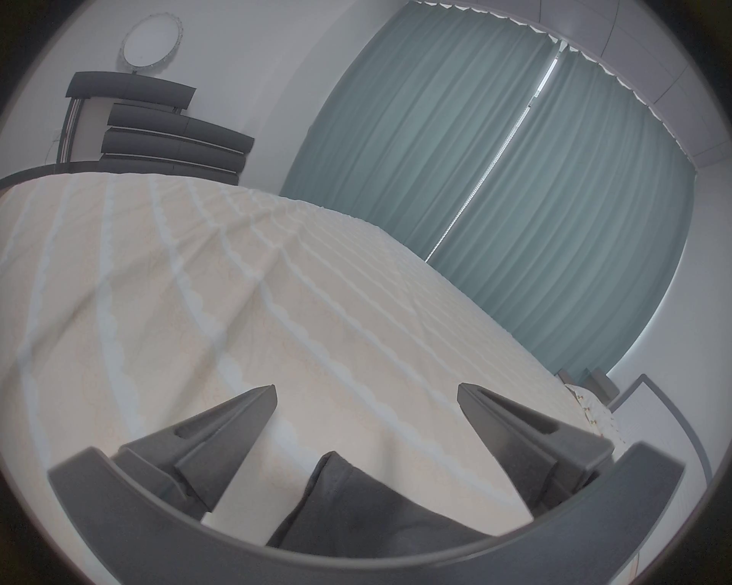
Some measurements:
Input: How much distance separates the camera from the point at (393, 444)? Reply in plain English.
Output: The range from the camera to the point at (393, 444) is 13.9 cm.
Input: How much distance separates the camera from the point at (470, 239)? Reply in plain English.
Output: The range from the camera to the point at (470, 239) is 117.5 cm.
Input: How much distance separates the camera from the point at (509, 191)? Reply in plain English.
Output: The range from the camera to the point at (509, 191) is 99.7 cm.
